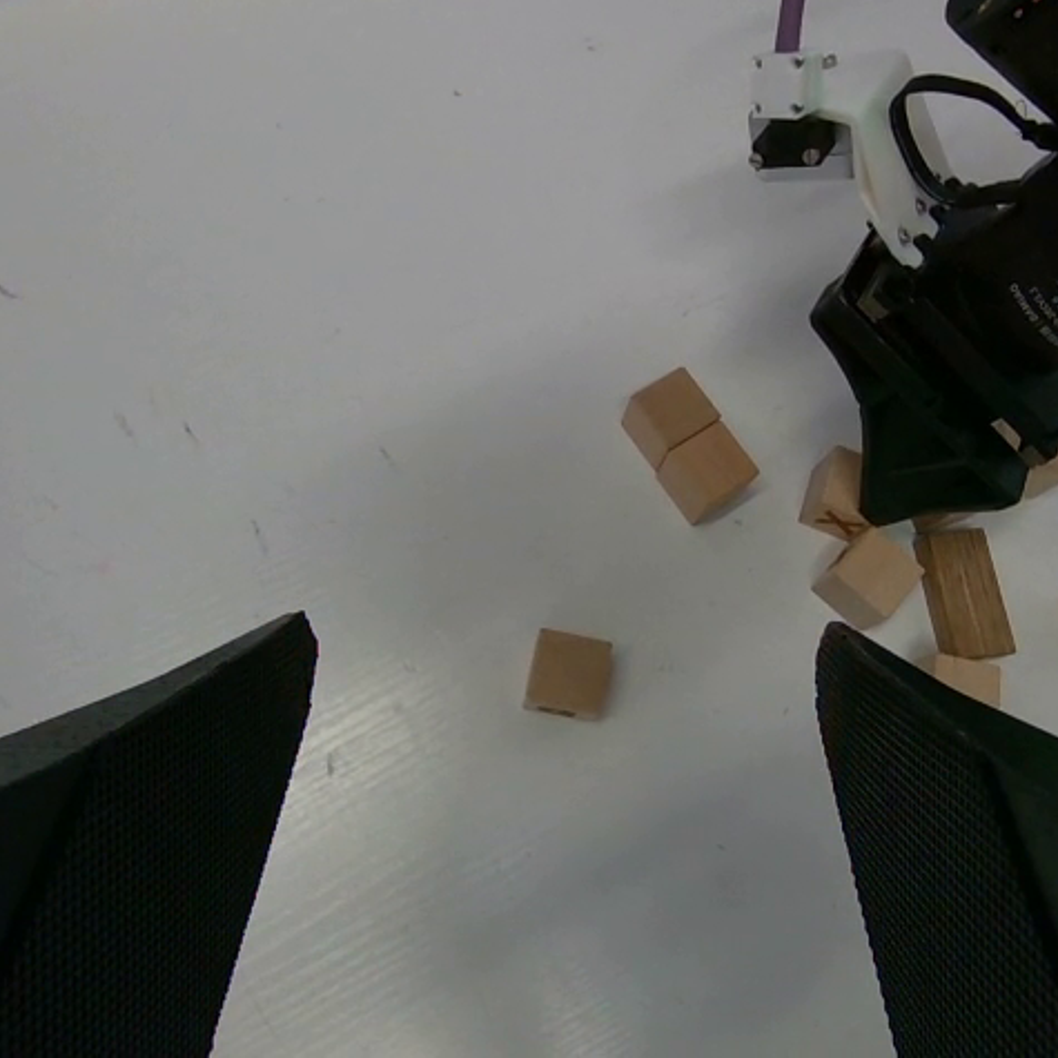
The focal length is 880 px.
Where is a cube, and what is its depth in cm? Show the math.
Position in the image: (569, 678)
Edges: (530, 667), (609, 683)
Apparent size = sqrt((609 - 530)**2 + (683 - 667)**2) = 81 px
Actual size ~ 3.2 cm
Distance from the camera = focal length * actual size / apparent size = 880 * 3.2 / 81 = 34.8 cm
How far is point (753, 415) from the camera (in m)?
0.42
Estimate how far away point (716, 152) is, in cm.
46.7
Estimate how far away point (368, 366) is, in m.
0.40
